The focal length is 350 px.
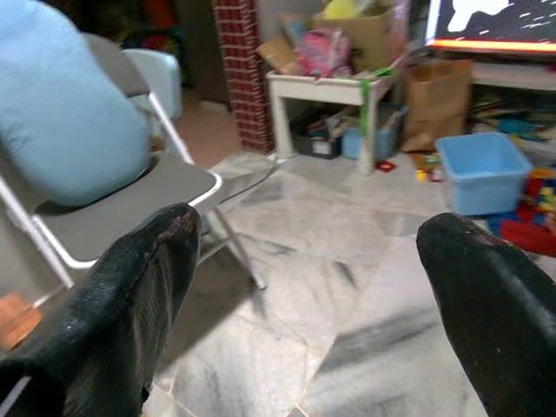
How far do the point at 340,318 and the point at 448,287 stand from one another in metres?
0.966

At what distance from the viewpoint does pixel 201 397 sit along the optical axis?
2.833ft

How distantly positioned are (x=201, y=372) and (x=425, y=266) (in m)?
0.948

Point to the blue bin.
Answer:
[482, 169]

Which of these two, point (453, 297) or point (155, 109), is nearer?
point (453, 297)

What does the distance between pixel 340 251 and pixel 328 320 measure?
0.908 ft

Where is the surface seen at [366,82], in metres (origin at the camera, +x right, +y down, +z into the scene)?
(0.335, -0.462, 1.308)

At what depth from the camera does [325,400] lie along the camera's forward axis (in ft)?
2.703

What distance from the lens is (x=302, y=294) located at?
3.528 feet

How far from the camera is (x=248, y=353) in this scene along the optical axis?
94.1 cm

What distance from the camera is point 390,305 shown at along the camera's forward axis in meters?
1.005

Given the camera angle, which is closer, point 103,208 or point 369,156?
point 103,208

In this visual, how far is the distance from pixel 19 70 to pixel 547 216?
1548mm

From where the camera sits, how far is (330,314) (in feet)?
3.300

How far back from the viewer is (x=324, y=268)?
1.145 m

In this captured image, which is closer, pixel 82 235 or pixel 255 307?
pixel 82 235

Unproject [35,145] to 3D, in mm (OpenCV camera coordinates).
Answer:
(-539, -134, 777)

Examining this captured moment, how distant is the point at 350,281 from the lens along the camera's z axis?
3.578ft
